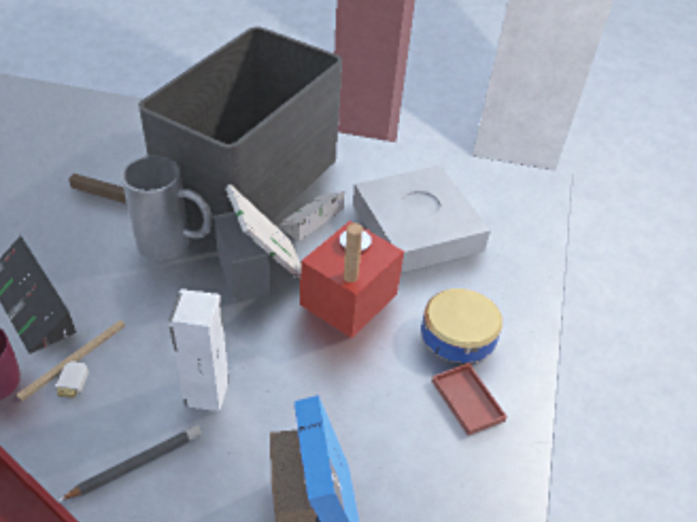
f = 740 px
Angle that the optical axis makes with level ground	45°
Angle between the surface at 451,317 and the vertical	90°
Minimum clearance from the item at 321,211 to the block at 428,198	0.6in
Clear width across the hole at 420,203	1.9in
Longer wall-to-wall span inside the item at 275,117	8.7in
